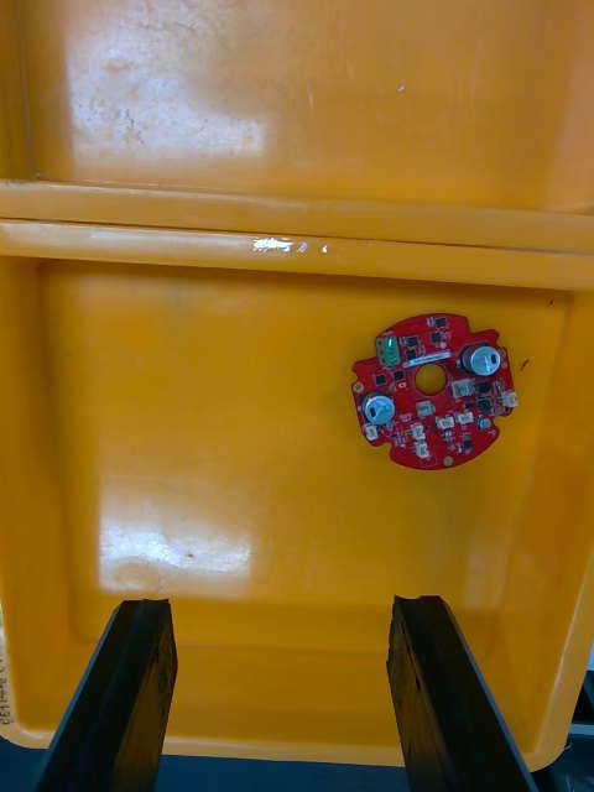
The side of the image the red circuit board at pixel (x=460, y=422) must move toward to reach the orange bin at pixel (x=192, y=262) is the left.
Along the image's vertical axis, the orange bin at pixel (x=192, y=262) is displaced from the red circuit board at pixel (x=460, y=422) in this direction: up.
